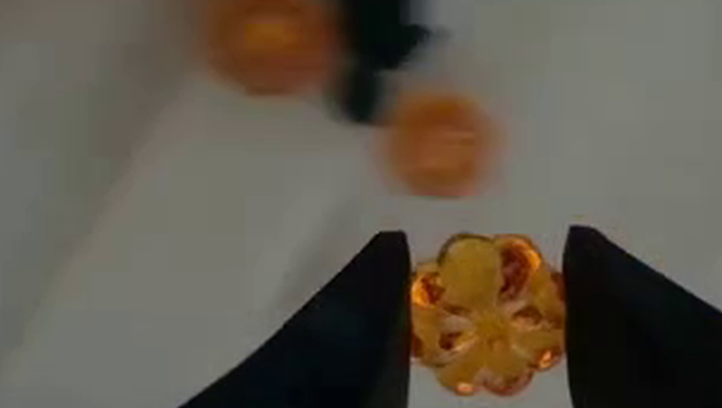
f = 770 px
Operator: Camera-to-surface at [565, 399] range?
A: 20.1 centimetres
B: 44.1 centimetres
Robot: A
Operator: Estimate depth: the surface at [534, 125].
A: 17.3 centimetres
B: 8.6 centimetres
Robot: A
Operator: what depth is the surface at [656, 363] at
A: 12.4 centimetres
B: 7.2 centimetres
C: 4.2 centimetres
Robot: B
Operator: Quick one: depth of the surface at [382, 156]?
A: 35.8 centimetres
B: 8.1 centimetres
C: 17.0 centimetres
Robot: C
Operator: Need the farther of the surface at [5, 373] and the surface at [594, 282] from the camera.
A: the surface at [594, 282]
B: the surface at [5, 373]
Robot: B
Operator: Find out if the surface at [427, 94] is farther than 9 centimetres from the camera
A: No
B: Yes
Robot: B
